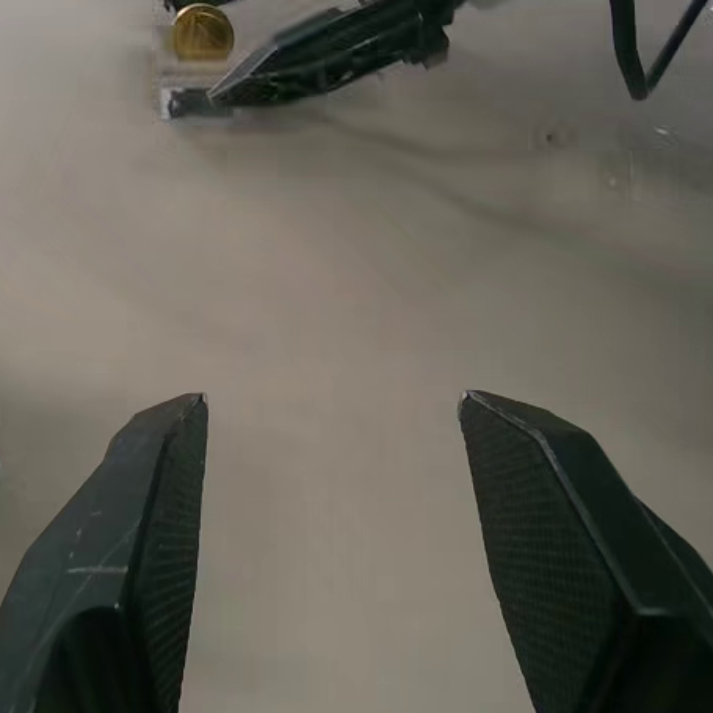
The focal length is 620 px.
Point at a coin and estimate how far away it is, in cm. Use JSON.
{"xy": [201, 28], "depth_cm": 21.8}
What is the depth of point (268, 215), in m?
0.218
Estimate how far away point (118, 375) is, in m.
0.183
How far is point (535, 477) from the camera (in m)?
0.075
